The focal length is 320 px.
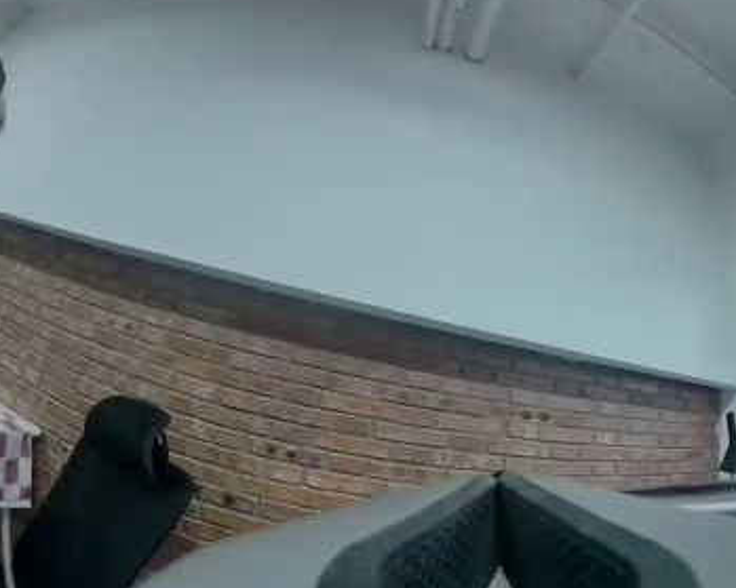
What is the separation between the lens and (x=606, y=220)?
41.29 inches

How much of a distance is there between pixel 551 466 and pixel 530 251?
0.769m

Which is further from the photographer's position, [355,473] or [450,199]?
[450,199]

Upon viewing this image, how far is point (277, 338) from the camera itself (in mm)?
1049

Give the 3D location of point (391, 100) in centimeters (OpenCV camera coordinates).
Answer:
(4.9, -78.5, 123.0)

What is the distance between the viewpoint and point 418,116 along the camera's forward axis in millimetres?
1197

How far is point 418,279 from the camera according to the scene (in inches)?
37.93

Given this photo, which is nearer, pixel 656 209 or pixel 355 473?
pixel 355 473

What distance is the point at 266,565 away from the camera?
2.11 inches

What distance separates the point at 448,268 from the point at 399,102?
756 millimetres

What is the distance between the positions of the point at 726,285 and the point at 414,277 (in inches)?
64.38

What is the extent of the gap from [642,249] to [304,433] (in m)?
1.467

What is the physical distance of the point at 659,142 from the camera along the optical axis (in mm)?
1263

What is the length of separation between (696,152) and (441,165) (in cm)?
189.4

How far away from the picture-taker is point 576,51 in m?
1.290

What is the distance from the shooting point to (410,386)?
0.984 meters

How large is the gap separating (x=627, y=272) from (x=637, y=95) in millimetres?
1339

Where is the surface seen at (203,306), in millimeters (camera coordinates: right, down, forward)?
(-545, 35, 1090)

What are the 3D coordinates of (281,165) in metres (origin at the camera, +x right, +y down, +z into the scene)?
(-0.306, -0.428, 1.108)

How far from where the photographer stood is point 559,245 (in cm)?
100.3

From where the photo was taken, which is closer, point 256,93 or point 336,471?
point 336,471
